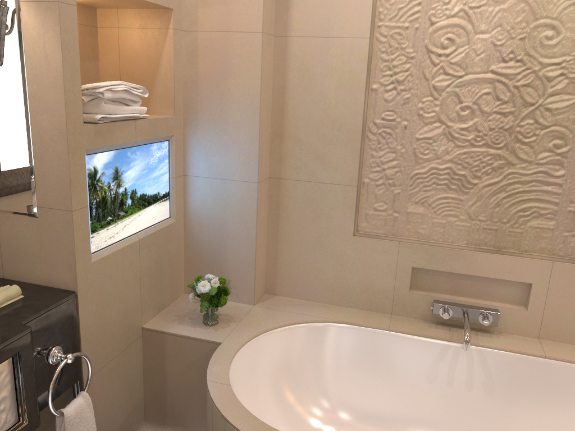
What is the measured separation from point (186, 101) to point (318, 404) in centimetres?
148

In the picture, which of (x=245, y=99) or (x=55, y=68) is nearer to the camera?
(x=55, y=68)

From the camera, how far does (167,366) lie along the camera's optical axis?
215 cm

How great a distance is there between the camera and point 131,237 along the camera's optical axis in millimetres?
2000

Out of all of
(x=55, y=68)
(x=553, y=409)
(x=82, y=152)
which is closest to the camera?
(x=55, y=68)

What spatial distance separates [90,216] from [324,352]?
3.87 ft

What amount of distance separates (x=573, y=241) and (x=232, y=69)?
1.62 meters

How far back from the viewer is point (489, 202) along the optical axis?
2147 mm

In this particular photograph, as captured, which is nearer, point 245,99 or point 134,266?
point 134,266

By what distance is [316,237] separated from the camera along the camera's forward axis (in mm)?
2383

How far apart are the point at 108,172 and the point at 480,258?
1585 millimetres

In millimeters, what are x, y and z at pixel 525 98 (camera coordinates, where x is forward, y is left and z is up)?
(2013, -963, 473)

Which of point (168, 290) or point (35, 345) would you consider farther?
point (168, 290)

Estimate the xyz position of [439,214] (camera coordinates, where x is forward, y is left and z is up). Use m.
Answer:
(2.22, -0.68, 0.01)

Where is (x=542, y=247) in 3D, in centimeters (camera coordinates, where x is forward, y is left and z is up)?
(213, -109, -14)

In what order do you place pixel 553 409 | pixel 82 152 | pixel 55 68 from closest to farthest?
1. pixel 55 68
2. pixel 82 152
3. pixel 553 409

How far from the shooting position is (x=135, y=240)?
2.01 metres

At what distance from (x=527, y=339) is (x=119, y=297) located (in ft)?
5.71

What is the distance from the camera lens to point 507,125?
2059 millimetres

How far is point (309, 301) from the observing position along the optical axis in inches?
97.3

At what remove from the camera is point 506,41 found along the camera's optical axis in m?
1.99

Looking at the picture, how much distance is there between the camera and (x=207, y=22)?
214 cm

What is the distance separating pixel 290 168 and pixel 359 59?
573 millimetres
